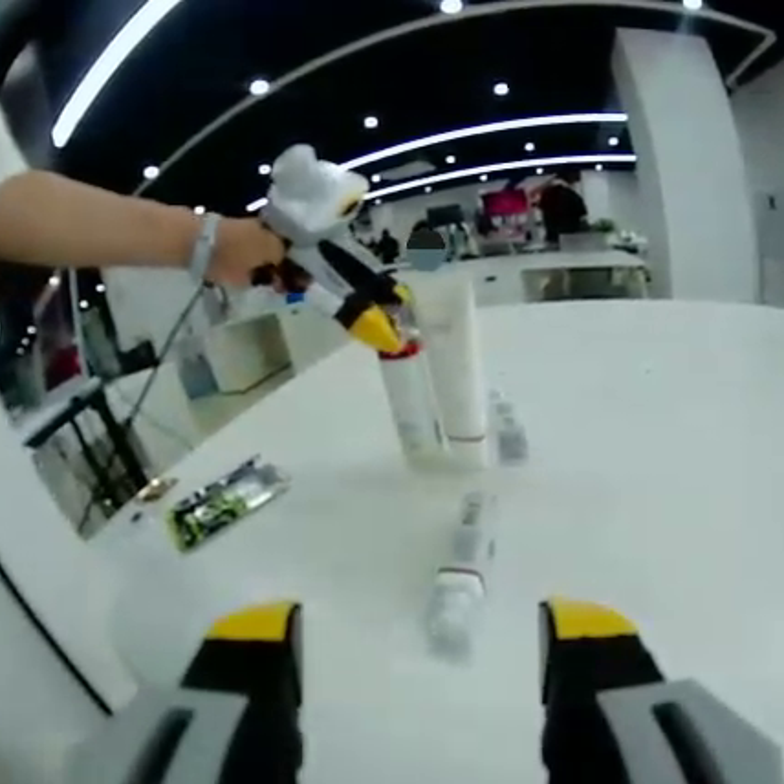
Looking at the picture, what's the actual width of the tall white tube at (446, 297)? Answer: ~0.05 meters
